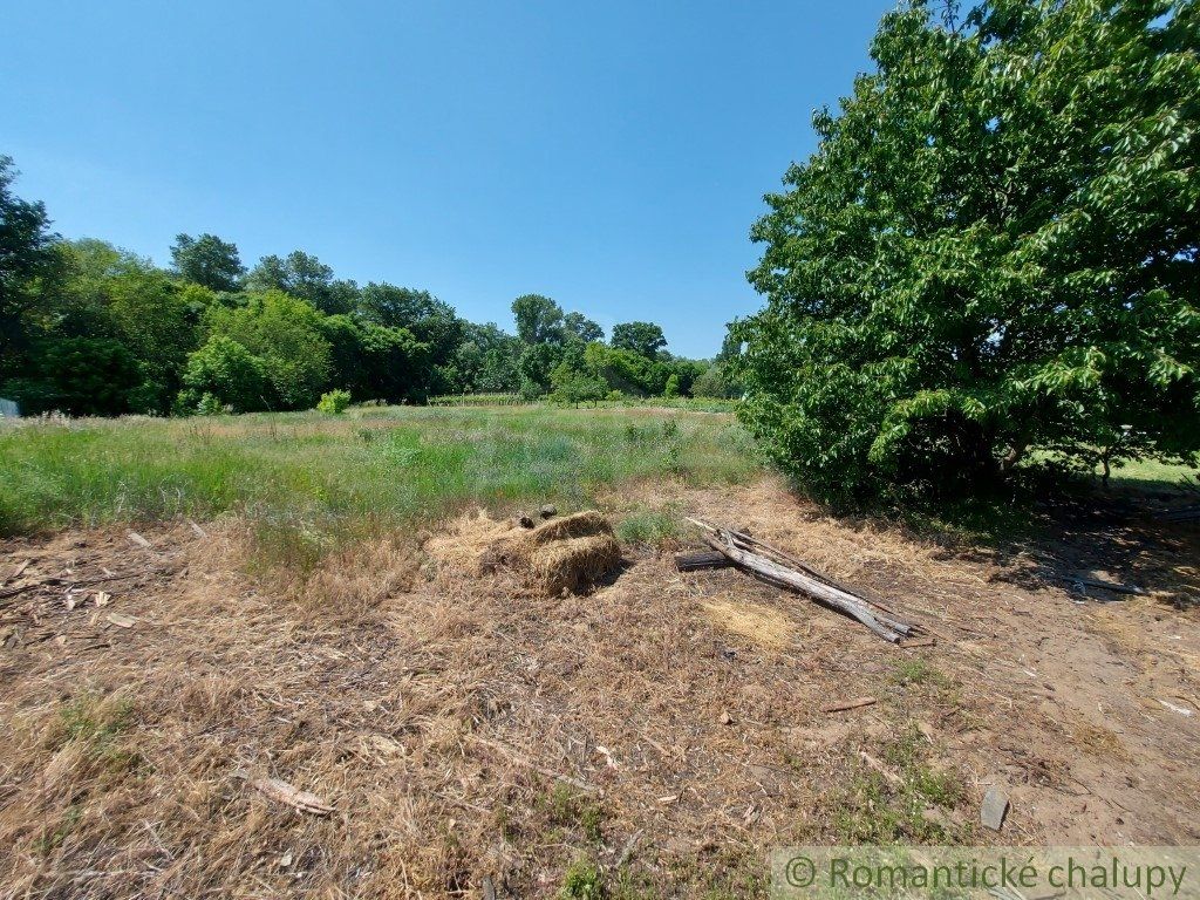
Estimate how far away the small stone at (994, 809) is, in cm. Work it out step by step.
Edge pixels: (1001, 789), (986, 828)
True size: about 23.9 cm
Size in pixels = sqrt((1001 - 986)^2 + (828 - 789)^2) = 42 px
Focal length: about 410 px
Depth = focal length * true size / size in pixels = 410 * 23.9 / 42 = 233.3 cm
